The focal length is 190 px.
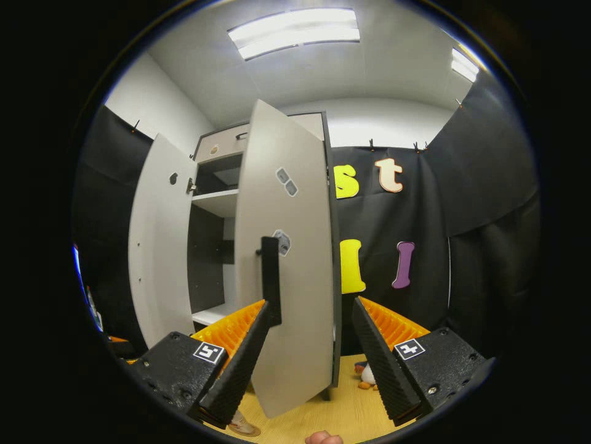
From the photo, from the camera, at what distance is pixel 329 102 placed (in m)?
1.419

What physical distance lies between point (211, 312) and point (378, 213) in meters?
0.913

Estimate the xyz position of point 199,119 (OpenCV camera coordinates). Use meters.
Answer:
(-1.035, -1.273, 1.438)

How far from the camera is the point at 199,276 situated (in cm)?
58.2

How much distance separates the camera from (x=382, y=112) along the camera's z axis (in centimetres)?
118.7

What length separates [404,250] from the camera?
83.3 cm

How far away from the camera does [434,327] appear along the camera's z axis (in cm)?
66.9

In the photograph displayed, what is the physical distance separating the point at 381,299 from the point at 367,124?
1355mm

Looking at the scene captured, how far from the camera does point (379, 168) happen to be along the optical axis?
0.952 m

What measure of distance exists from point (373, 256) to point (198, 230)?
0.798 m

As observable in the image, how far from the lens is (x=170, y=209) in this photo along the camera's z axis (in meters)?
0.481

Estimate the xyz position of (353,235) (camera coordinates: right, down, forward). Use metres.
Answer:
(0.286, 0.075, 0.890)

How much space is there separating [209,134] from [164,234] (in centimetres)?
49.9

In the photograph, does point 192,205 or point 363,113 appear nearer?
point 192,205

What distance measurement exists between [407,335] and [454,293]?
1084 mm

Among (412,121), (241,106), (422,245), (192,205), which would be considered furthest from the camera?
(241,106)

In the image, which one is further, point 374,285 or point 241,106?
point 241,106

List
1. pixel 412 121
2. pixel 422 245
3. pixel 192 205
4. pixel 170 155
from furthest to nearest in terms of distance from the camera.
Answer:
pixel 412 121 > pixel 422 245 > pixel 192 205 > pixel 170 155

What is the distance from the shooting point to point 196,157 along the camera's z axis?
61.3cm

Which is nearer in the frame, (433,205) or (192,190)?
(192,190)

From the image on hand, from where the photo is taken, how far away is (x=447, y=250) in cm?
77.1

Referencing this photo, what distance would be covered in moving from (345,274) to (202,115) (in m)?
2.181

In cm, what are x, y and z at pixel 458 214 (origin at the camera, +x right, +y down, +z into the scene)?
(87.4, -7.6, 69.0)
